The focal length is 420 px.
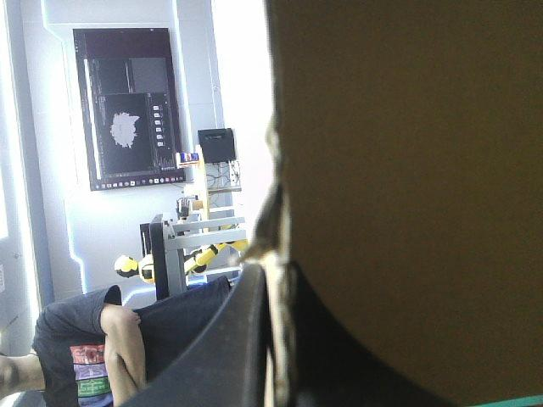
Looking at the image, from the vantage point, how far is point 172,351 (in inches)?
49.73

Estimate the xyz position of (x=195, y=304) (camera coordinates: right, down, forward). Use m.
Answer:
(-0.236, 0.397, 1.365)

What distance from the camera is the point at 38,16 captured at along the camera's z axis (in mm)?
4322

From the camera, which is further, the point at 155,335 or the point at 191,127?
the point at 191,127

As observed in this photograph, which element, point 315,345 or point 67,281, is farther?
point 67,281

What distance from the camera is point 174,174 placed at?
15.081ft

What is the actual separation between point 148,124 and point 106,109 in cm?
44.4

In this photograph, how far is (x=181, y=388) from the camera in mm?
63

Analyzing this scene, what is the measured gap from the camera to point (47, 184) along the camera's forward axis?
4372mm

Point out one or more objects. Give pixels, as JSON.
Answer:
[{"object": "box", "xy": [408, 170]}]

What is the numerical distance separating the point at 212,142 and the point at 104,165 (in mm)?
1243

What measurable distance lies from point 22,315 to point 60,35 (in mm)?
2817

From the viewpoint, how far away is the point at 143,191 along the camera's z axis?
178.90 inches

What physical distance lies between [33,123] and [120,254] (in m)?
1.612

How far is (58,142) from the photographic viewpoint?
438.2 centimetres

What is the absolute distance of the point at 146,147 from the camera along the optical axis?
4541 millimetres

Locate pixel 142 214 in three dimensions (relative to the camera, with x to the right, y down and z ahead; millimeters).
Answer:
(-1363, 341, 4544)
